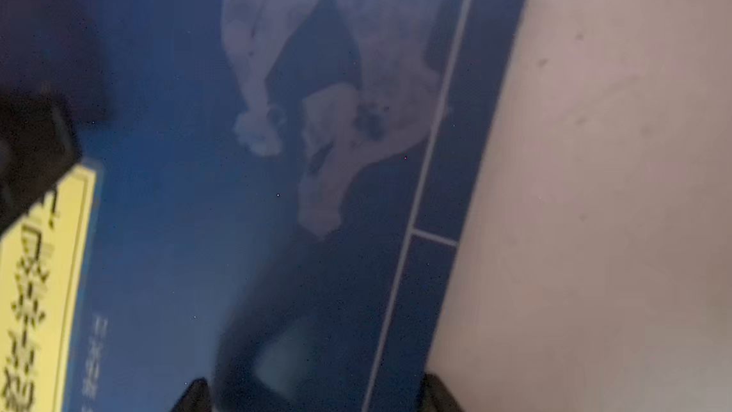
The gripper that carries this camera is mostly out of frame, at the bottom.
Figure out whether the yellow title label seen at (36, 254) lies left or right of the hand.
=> Going by the photo, left.
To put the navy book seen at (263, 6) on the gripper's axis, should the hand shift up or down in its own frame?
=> It's up in the gripper's frame.
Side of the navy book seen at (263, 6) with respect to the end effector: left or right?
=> The navy book seen at (263, 6)? left.
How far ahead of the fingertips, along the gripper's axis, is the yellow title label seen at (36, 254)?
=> Roughly 3.6 centimetres.
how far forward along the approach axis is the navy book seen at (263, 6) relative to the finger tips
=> Something like 3.7 centimetres.
